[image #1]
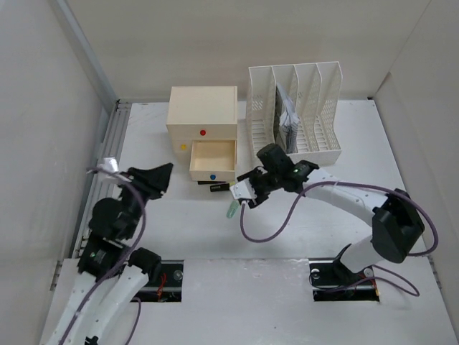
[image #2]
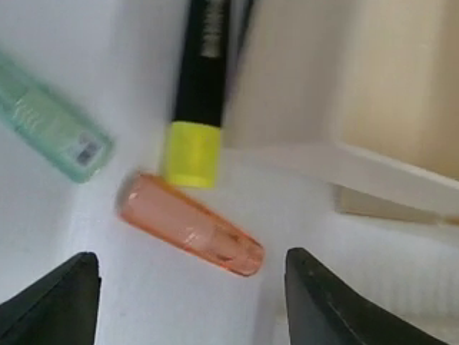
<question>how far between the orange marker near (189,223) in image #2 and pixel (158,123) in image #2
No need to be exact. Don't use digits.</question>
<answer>five centimetres</answer>
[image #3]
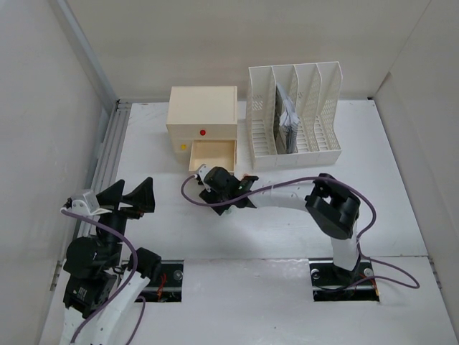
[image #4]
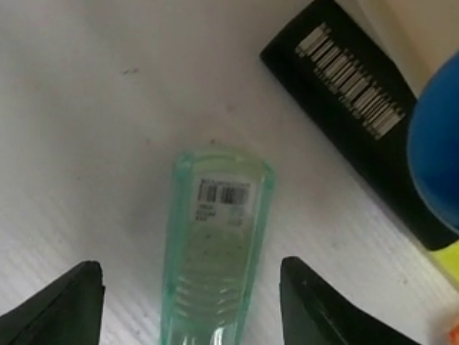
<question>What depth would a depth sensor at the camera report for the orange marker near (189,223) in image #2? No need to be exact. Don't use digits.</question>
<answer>twenty-eight centimetres</answer>
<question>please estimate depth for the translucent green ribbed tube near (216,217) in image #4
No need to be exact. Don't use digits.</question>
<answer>fifteen centimetres</answer>
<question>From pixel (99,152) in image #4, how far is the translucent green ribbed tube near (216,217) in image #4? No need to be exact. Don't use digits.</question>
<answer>four centimetres</answer>
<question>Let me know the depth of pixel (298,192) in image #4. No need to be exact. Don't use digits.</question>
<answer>sixteen centimetres</answer>
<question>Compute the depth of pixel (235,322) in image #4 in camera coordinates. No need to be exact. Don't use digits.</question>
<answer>sixteen centimetres</answer>
